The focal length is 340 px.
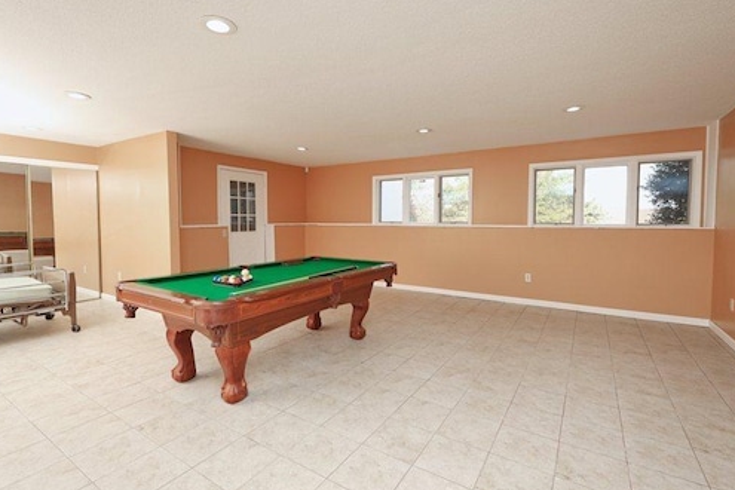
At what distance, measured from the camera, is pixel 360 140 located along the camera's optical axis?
15.4 feet

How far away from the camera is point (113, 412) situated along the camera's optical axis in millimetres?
2223

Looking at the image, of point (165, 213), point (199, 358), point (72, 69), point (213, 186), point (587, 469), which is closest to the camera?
point (587, 469)

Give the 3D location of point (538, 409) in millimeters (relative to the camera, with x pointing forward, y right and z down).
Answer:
(2253, 1119, 1068)

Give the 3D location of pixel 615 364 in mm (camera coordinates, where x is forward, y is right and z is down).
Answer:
(2907, 2112, 1010)

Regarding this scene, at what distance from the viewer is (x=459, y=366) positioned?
2.90 metres

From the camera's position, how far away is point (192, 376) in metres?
2.66

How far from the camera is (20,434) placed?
79.0 inches

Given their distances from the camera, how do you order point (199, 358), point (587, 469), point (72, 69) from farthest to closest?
point (199, 358) > point (72, 69) > point (587, 469)

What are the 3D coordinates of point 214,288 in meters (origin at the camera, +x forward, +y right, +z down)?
(2.57, -1.14, 0.32)

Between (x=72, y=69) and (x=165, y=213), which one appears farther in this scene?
(x=165, y=213)

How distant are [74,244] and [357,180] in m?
4.65

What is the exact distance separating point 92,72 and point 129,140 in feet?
8.08

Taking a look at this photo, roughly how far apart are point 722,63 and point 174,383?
4.56 metres

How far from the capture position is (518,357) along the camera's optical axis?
10.1ft

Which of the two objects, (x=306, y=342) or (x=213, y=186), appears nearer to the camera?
(x=306, y=342)

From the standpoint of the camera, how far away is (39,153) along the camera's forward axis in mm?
4617

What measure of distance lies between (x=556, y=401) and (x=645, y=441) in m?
0.50

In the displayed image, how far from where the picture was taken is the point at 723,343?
332 cm

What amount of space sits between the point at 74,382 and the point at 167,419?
1.07 m

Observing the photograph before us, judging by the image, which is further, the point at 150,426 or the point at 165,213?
the point at 165,213

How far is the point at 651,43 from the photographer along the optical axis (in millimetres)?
2064

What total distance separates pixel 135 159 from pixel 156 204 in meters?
0.78
